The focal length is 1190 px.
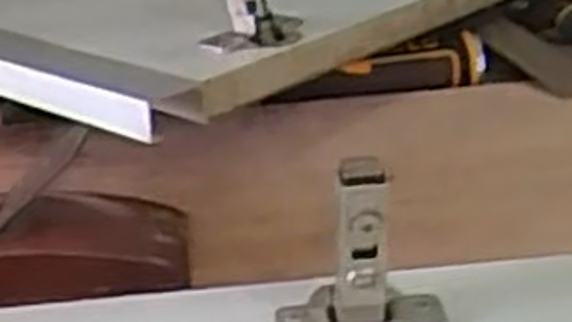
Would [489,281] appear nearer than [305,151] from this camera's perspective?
Yes

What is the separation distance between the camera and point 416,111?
65.4cm

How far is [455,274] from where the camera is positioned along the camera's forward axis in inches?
18.85

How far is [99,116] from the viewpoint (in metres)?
0.540

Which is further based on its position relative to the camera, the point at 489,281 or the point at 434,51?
the point at 434,51

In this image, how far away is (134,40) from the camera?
2.000ft

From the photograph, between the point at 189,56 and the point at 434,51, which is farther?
the point at 434,51

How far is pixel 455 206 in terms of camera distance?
569 millimetres

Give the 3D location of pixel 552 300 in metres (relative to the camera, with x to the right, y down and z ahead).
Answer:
(0.099, 0.052, 0.463)

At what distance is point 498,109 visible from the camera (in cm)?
65.1

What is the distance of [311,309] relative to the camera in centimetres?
45.2

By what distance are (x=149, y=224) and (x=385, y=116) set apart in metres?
0.180

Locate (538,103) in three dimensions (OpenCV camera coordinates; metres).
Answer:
(0.134, -0.031, 0.656)

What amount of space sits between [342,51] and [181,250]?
15.8 cm

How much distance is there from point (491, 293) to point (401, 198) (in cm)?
11.2

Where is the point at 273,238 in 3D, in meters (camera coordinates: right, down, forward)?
(-0.006, 0.035, 0.546)

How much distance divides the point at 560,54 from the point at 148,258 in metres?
0.317

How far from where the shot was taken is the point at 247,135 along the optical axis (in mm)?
627

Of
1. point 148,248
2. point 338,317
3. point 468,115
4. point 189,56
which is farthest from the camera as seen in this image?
point 468,115

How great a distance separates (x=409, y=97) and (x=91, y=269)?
24.6cm

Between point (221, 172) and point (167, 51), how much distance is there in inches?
2.60

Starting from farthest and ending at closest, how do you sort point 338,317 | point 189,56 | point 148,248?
point 189,56 → point 148,248 → point 338,317

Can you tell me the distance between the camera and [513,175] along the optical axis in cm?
59.2
